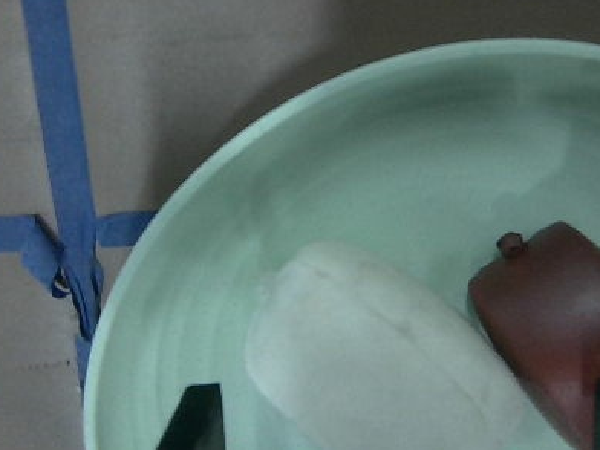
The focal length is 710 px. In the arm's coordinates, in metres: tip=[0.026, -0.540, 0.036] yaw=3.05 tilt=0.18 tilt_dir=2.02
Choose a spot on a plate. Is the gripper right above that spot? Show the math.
Plate: at (429, 152)
Spot straight below the gripper: (405, 410)
Offset right in the image ≈ 0.011 m
Offset up in the image ≈ 0.051 m
Image right, in the arm's axes = (cos(yaw), sin(yaw)) = (cos(3.05), sin(3.05)) = (-0.996, 0.091)
Image up, in the arm's axes = (-sin(yaw), cos(yaw)) = (-0.091, -0.996)
Move = offset right × image right + offset up × image up = 0.011 × (-0.996, 0.091) + 0.051 × (-0.091, -0.996) = (-0.016, -0.050) m
Target = tip + move = (0.026, -0.540) + (-0.016, -0.050) = (0.010, -0.590) m
Distance to move = √((-0.016)² + (-0.050)²) = 0.052 m
Lined up (within 0.02 m)? 0.052 ≥ 0.02, so no
